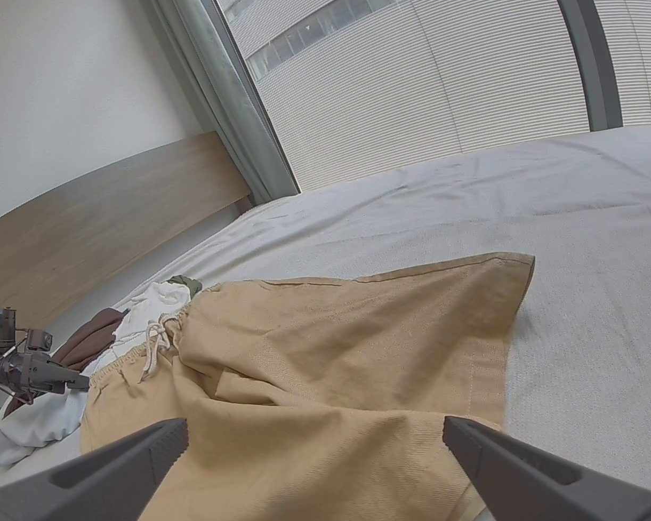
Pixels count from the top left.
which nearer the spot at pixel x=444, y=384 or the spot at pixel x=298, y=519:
The spot at pixel x=298, y=519
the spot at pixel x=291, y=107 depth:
125.8 centimeters
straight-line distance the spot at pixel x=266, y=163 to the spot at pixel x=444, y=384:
131.6 centimeters
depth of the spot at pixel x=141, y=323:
41.9 centimeters
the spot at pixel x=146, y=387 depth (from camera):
30.3 centimeters
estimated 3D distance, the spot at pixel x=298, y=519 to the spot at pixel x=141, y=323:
44.1 centimeters
